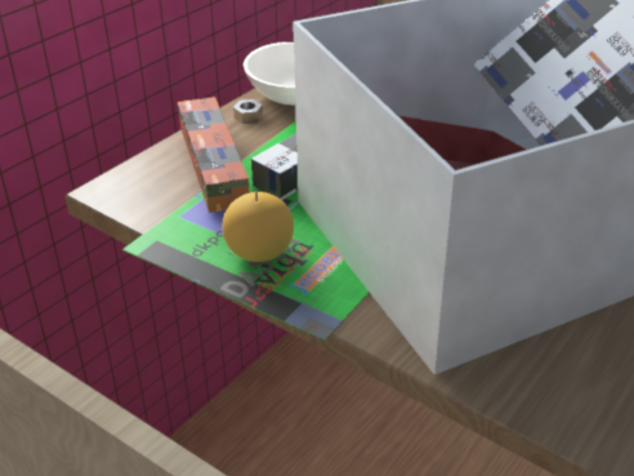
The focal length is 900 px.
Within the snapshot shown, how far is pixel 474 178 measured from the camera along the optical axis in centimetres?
69.1

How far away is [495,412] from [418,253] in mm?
155

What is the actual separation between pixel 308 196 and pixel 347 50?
16.6 cm

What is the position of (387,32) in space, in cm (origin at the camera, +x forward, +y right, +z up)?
(94.3, 7.4, 21.7)

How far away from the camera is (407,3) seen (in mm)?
933

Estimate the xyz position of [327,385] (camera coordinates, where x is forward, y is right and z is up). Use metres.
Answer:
(1.981, 0.025, -0.322)

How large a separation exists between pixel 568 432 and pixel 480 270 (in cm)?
16.0

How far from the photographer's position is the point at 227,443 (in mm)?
1864

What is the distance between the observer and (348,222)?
905 millimetres

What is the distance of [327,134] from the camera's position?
0.891 metres

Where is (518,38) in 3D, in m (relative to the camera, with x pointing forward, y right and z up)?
(0.943, 0.216, 0.215)

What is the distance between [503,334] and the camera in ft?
2.715

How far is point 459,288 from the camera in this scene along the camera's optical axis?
759 millimetres

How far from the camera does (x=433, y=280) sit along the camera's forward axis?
0.762 metres

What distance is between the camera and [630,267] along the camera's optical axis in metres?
0.861

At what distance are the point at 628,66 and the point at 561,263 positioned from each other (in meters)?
0.222
